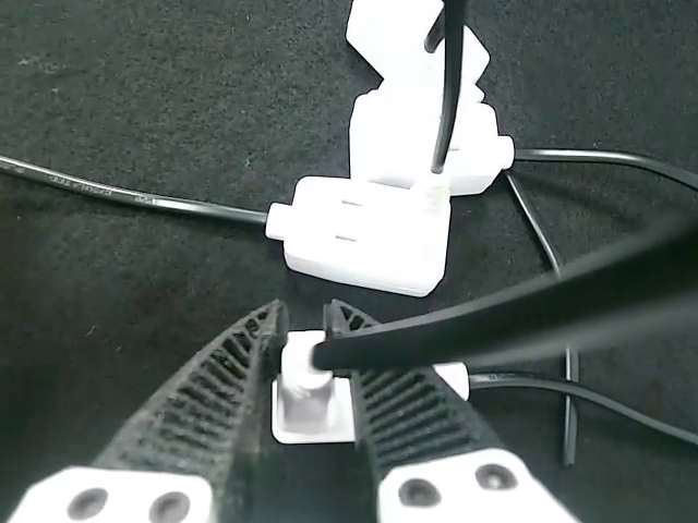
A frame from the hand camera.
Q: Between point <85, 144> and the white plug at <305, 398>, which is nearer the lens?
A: The white plug at <305, 398>
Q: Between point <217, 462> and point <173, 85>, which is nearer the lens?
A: Point <217, 462>
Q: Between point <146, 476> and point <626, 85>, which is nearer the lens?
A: Point <146, 476>
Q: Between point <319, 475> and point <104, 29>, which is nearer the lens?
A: Point <319, 475>
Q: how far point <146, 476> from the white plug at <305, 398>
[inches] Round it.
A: 2 inches
